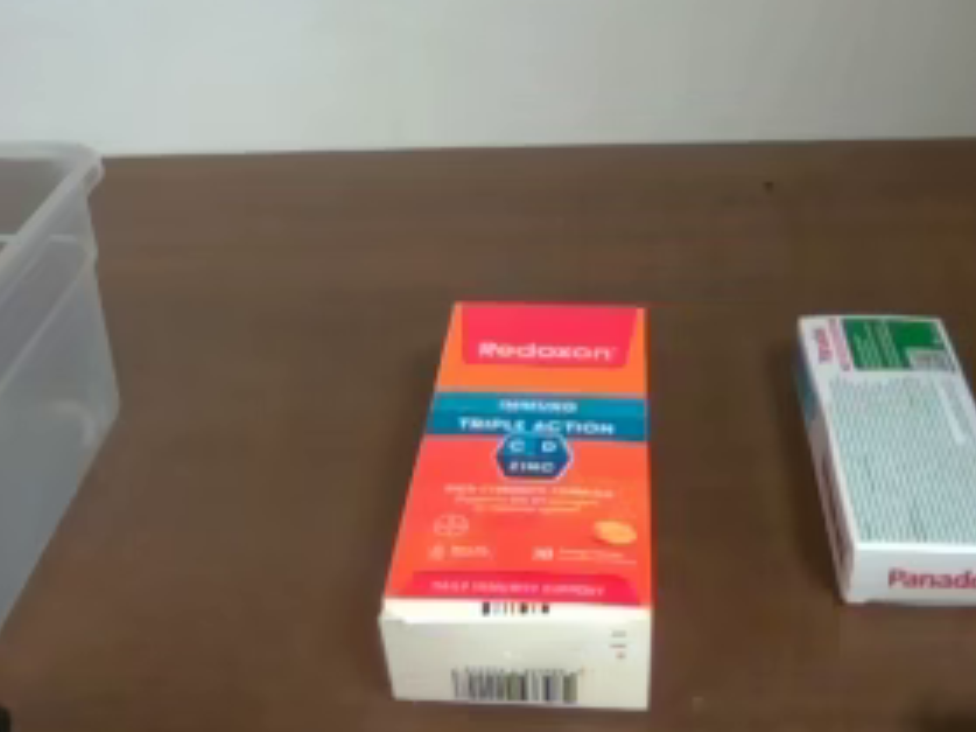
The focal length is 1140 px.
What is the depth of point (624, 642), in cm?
28.5
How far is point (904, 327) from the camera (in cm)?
41.2
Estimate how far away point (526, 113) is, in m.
0.634
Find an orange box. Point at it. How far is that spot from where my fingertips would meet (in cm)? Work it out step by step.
Where the fingertips would meet: pixel (512, 679), depth ≈ 9.5 cm
Orange box: pixel (512, 621), depth ≈ 28.2 cm
Ahead = object depth − fingertip depth = 28.2 − 9.5 = 18.7 cm
Right of the fingertips ≈ 0.0 cm
Down from the fingertips ≈ 5.4 cm
Straight-line distance = √(ahead² + right² + down²) = √(18.7² + 0.0² + 5.4²) = 19.5 cm
